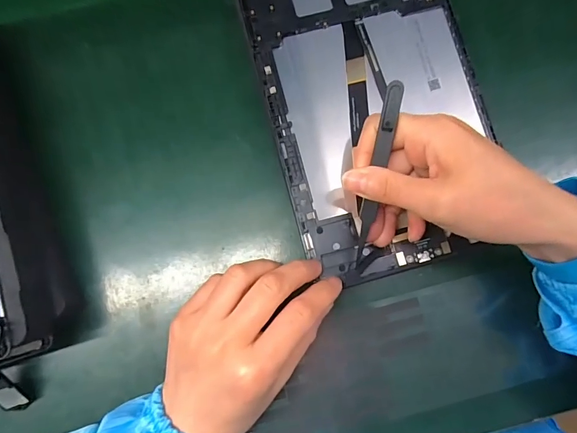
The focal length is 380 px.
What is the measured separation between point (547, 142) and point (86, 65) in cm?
37.2

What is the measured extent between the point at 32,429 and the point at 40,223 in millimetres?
145

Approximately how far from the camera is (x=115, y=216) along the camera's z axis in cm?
29.0

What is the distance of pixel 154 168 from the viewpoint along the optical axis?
0.30 metres

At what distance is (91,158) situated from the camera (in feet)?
0.97

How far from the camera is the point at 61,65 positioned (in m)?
0.31

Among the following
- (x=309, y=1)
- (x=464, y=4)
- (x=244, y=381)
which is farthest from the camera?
(x=464, y=4)

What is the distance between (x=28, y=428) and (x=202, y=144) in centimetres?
23.8

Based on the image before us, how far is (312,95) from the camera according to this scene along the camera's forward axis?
275 millimetres

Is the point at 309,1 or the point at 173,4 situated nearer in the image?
the point at 309,1

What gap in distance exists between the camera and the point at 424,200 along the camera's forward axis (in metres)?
0.20

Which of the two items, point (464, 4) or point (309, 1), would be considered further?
point (464, 4)

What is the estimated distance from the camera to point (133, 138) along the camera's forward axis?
0.984 feet

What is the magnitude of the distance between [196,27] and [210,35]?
0.042ft

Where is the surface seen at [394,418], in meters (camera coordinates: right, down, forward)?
(0.081, 0.153, 0.285)

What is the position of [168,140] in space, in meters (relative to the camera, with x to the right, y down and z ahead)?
(-0.094, -0.060, 0.300)

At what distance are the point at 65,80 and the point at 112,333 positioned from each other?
0.20 meters

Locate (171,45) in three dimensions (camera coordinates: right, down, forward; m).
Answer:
(-0.094, -0.138, 0.310)

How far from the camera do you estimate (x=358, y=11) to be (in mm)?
282

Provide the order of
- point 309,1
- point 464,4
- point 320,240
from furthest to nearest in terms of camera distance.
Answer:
point 464,4, point 309,1, point 320,240

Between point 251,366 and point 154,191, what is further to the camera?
point 154,191

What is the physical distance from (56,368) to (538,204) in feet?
1.09

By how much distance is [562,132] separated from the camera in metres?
0.29
